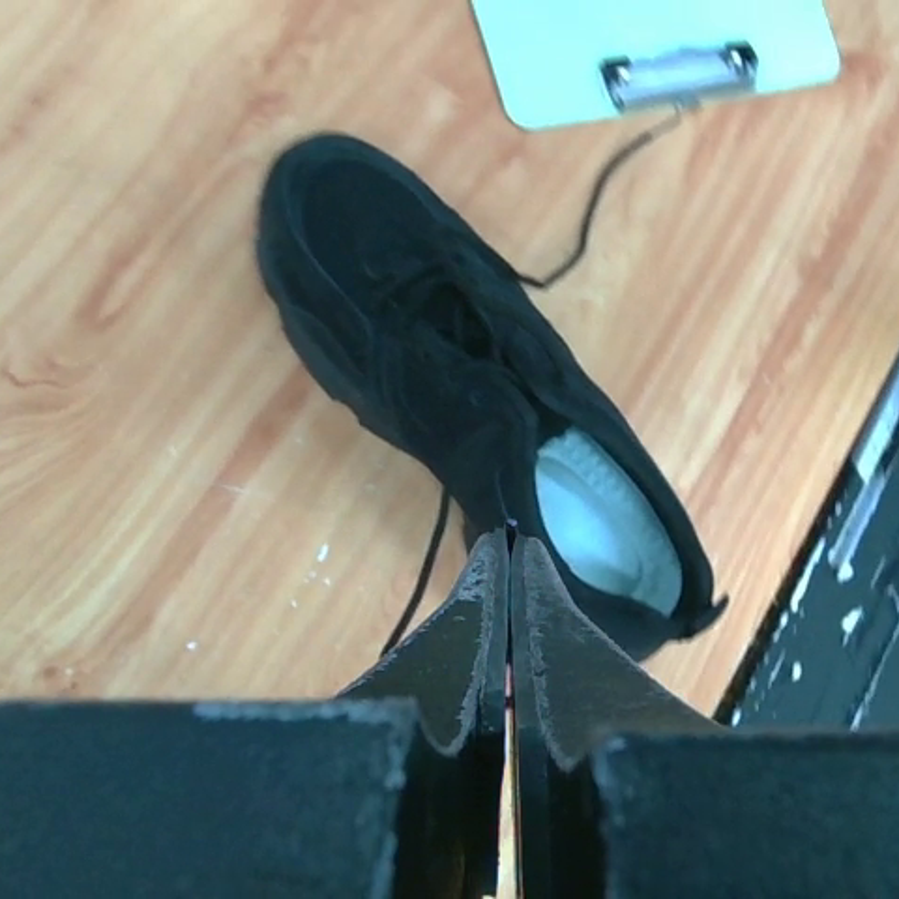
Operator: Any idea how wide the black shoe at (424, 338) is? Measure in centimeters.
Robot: It's about 7.6 cm across.
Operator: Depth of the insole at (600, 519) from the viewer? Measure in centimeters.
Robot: It's about 33.8 cm away.
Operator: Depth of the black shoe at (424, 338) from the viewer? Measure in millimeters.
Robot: Roughly 322 mm.
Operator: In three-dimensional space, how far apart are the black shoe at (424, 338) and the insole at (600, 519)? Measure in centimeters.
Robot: Estimated: 10.4 cm.
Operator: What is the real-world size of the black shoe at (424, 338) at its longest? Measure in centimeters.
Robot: Around 26.2 cm long.
